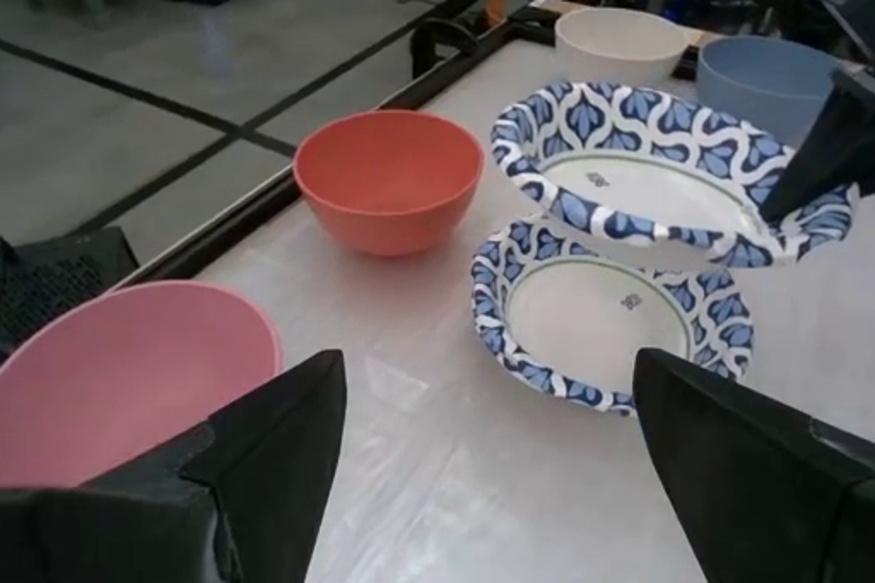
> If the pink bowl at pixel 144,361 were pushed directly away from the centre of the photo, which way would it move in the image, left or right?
left
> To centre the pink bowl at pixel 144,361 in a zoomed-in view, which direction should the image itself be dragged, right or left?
right
